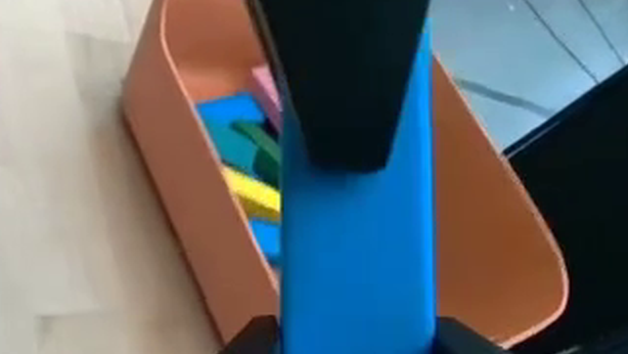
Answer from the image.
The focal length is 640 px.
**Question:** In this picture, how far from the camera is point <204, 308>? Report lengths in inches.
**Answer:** 13.8 inches

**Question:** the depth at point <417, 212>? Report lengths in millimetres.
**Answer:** 102 millimetres

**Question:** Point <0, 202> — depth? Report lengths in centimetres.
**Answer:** 31.3 centimetres

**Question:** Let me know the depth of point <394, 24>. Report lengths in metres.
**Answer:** 0.090 metres

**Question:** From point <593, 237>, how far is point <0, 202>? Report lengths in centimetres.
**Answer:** 127.1 centimetres

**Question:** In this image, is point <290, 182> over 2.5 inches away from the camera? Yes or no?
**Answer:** yes

